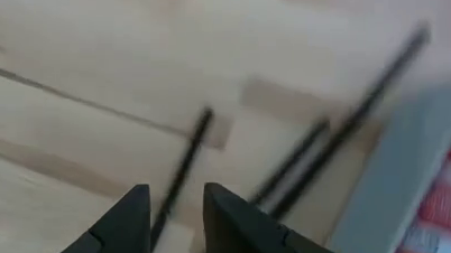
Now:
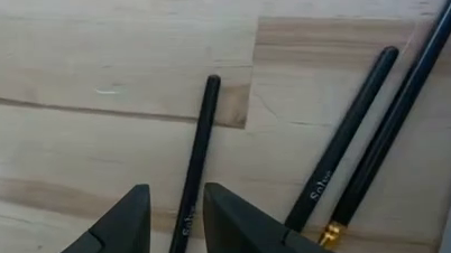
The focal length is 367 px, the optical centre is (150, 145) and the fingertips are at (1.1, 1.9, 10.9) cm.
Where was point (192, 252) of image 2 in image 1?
[169, 232]
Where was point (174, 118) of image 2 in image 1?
[171, 130]
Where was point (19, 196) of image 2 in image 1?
[33, 163]
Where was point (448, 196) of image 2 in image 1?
[334, 221]
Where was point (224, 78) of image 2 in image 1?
[215, 111]
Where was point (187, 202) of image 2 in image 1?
[171, 194]
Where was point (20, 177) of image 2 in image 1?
[37, 148]
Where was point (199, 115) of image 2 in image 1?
[189, 132]
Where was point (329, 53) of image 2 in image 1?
[290, 111]
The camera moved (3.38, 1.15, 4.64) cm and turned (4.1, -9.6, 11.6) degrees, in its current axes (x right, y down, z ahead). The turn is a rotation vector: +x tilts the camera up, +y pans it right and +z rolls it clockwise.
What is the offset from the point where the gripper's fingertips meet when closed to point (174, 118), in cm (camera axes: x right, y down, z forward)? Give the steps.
Same point in image 1: (171, 130)
Lens distortion: small
Without the rotation = (171, 130) rotated by (-4.1, 9.6, -11.6) degrees = (233, 146)
Shift in x = 233 − 174 = 59 px
Pixels from centre = 233 − 150 = 83 px
Depth = (focal length × move right − pixels from centre × move ahead) / shift = (367 × 3.38 − 83 × 4.64) / 59 = (1240.46 − 385.12) / 59 = 855.34 / 59 = 14.5 cm
Right of the camera = (x − centre x) × depth / focal length = (174 − 150) × 14.5 / 367 = 0.9 cm
Down from the camera = (y − centre y) × depth / focal length = (118 − 145) × 14.5 / 367 = -1.1 cm
From the fingertips = (right, down, depth) − fingertips = (0.9, -1.1, 14.5) − (1.1, 1.9, 10.9) = (-0.2, -3.0, 3.6) cm
Between the fingers? no
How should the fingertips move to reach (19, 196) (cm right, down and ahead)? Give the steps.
Same point in image 1: (33, 163)
Lens distortion: small
Without the rotation = (33, 163) rotated by (-4.1, 9.6, -11.6) degrees = (105, 205)
Shift in x = 105 − 19 = 86 px
Pixels from centre = 105 − 150 = -45 px
Depth = (focal length × move right − pixels from centre × move ahead) / shift = (367 × 3.38 − (-45) × 4.64) / 86 = (1240.46 − (-208.8)) / 86 = 1449.26 / 86 = 16.9 cm
Right of the camera = (x − centre x) × depth / focal length = (19 − 150) × 16.9 / 367 = -6.0 cm
Down from the camera = (y − centre y) × depth / focal length = (196 − 145) × 16.9 / 367 = 2.3 cm
From the fingertips = (right, down, depth) − fingertips = (-6.0, 2.3, 16.9) − (1.1, 1.9, 10.9) = (-7.1, 0.4, 6.0) cm
Between the fingers? no
